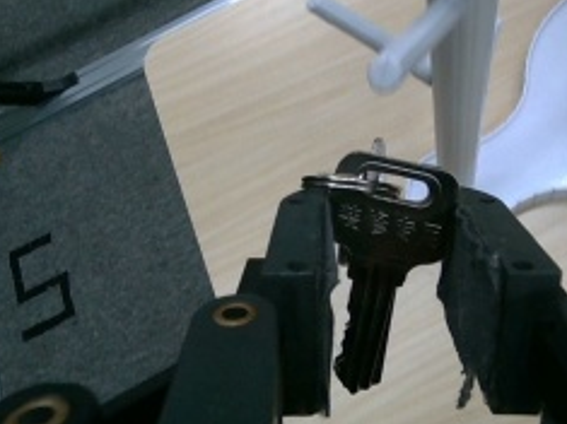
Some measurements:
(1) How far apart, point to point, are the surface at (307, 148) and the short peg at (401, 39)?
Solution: Around 22.9 cm
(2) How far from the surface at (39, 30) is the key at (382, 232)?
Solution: Around 149.8 cm
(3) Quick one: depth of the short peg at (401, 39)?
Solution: Around 11.4 cm
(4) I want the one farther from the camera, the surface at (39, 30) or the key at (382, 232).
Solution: The surface at (39, 30)
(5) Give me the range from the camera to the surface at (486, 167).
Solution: Around 28.9 cm
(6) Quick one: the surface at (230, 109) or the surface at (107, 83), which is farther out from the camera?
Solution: The surface at (107, 83)
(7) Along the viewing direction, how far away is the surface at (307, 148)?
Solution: Around 34.2 cm
